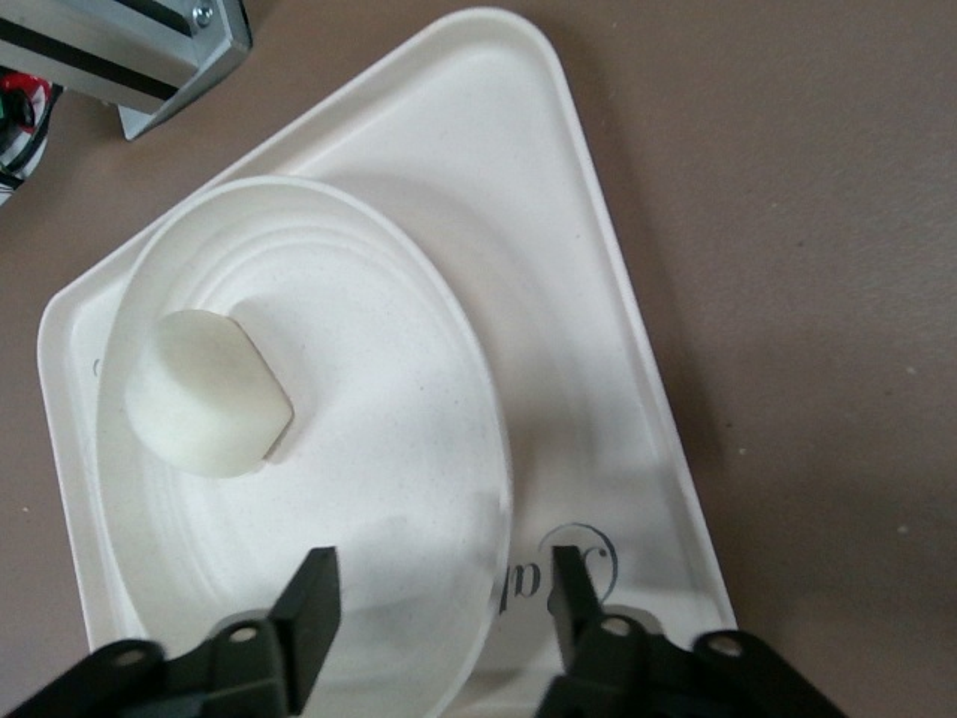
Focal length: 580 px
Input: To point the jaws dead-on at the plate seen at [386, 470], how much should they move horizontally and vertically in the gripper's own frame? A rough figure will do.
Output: I'd say 1 inch to the left and 1 inch up.
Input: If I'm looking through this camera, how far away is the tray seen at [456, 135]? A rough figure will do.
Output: Depth: 7 inches.
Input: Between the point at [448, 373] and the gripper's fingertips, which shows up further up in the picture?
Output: In the picture, the point at [448, 373] appears further up.
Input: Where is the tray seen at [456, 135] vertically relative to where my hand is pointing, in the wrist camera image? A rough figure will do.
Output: Jog 5 inches up.
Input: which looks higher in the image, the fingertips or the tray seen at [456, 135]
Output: In the image, the tray seen at [456, 135] appears higher than the fingertips.
